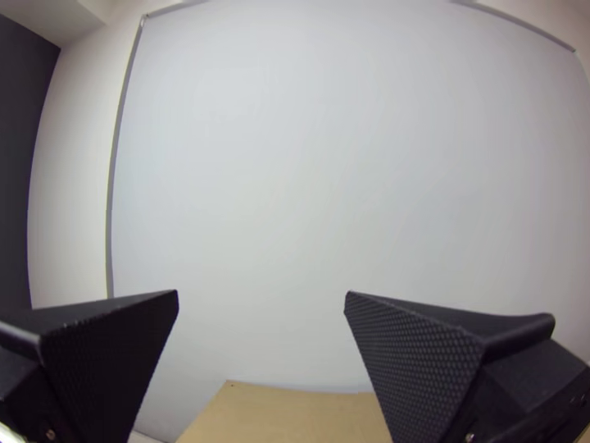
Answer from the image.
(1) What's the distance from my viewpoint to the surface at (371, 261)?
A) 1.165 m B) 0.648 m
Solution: B
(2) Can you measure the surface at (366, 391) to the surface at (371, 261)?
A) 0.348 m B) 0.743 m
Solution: A
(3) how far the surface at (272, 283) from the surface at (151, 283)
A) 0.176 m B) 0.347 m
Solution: B
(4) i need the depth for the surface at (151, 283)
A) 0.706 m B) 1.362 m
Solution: A
